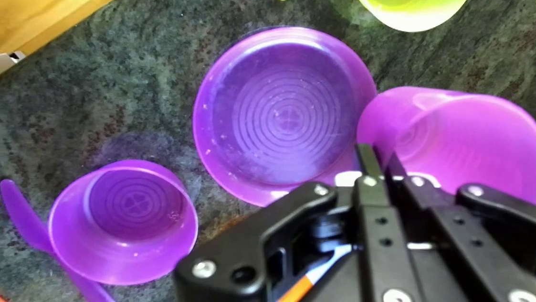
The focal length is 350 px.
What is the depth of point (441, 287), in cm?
8.2
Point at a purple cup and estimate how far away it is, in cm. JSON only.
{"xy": [124, 216], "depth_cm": 35.0}
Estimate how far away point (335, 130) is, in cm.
37.8
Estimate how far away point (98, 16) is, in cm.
29.4
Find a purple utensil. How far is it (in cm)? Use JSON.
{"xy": [30, 227], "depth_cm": 33.2}
